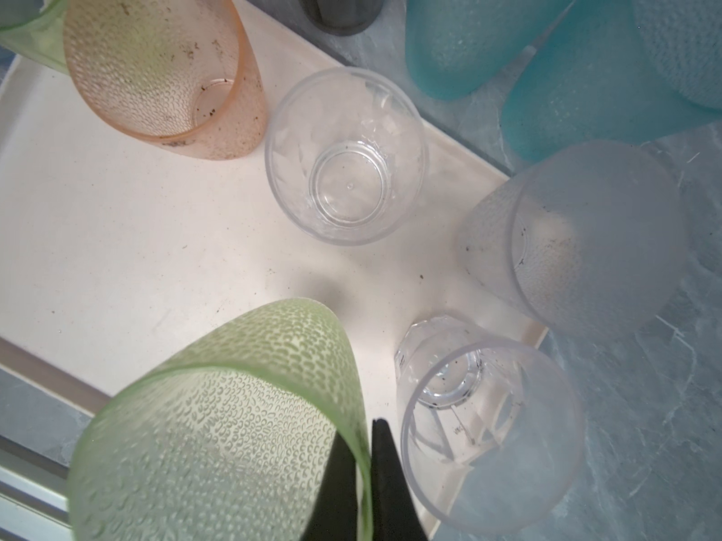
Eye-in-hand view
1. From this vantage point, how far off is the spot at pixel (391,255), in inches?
~8.5 inches.
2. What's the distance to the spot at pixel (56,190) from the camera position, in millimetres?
~207 millimetres.
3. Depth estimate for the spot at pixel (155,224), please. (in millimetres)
~211 millimetres.
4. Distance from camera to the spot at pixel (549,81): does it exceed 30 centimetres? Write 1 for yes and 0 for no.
0
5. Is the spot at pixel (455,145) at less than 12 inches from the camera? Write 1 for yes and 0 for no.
1
